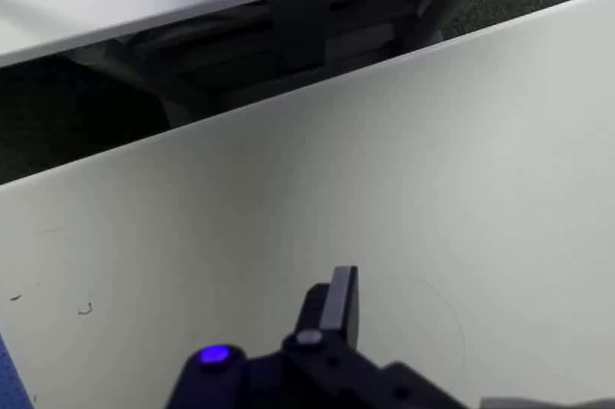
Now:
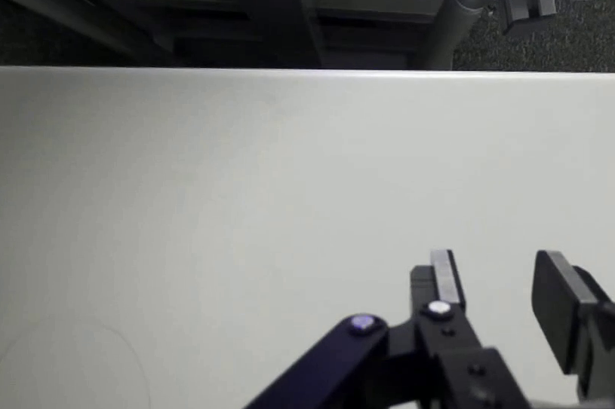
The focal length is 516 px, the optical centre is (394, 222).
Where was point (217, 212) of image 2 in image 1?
[466, 162]
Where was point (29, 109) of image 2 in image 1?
[300, 128]
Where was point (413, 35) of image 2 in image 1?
out of view
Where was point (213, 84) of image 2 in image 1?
[434, 61]
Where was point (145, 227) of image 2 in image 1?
[415, 193]
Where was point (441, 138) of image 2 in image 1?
out of view
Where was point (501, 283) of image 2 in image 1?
out of view
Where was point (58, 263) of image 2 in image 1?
[358, 243]
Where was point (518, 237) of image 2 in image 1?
out of view
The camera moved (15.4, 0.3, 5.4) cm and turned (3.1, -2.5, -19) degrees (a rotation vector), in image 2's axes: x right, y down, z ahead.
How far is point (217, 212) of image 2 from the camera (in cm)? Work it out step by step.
Same point in image 1: (466, 162)
Lens distortion: small
With the camera's turn undone = (466, 162) rotated by (-3.1, 2.5, 19) degrees = (500, 220)
Shift in x = 500 - 217 = 283 px
Pixels from centre = 500 - 394 = 106 px
Depth = (focal length * move right - pixels from centre * move ahead) / shift = (516 * 15.4 - 106 * 5.4) / 283 = (7946.4 - 572.4) / 283 = 7374 / 283 = 26.1 cm
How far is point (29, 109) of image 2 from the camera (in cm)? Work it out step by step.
Same point in image 1: (300, 128)
Lens distortion: small
With the camera's turn undone = (300, 128) rotated by (-3.1, 2.5, 19) degrees = (354, 135)
Shift in x = 354 - 29 = 325 px
Pixels from centre = 354 - 394 = -40 px
Depth = (focal length * move right - pixels from centre * move ahead) / shift = (516 * 15.4 - (-40) * 5.4) / 325 = (7946.4 - (-216)) / 325 = 8162.4 / 325 = 25.1 cm
